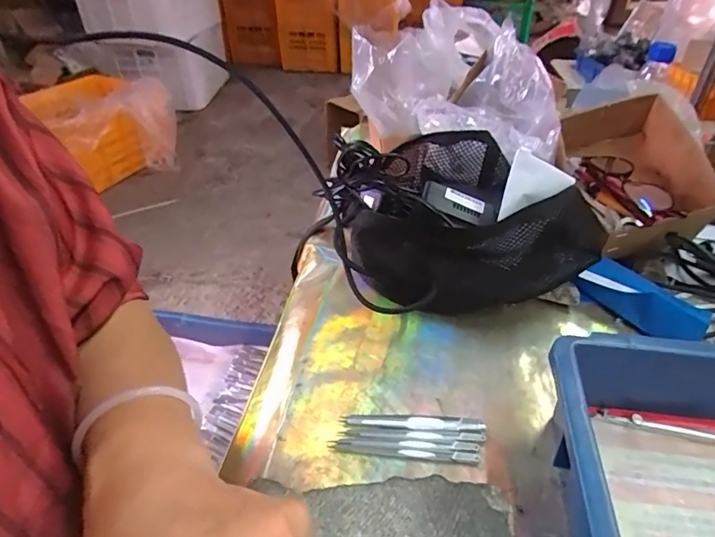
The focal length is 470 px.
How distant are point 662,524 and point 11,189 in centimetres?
41.2

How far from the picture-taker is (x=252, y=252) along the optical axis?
1537mm

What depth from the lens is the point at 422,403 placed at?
0.37 m

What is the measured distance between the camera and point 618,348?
1.036ft

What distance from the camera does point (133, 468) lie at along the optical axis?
0.21 metres

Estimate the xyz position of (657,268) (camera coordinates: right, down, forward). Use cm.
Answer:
(31.2, 0.0, 46.3)

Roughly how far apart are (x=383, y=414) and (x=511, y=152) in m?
0.31

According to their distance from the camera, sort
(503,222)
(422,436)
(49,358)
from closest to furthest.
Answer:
(49,358), (422,436), (503,222)

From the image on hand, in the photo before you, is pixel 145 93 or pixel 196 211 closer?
pixel 196 211

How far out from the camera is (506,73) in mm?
529

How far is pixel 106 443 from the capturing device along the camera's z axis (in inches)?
8.97

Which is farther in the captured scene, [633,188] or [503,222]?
[633,188]

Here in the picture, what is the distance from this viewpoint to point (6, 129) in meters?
0.23

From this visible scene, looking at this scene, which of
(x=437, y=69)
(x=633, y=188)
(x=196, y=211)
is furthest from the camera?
(x=196, y=211)

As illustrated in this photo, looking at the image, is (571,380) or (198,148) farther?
(198,148)

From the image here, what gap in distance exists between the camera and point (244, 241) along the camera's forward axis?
1.56m

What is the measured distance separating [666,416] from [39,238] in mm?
420

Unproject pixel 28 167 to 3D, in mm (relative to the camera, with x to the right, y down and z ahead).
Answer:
(-153, -47, 232)

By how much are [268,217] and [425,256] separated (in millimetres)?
1223

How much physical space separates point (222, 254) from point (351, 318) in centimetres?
109.4

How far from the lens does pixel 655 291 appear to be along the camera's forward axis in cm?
39.3

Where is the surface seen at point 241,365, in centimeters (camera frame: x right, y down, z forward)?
(-17.0, 14.4, 70.9)

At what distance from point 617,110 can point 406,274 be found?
0.29m
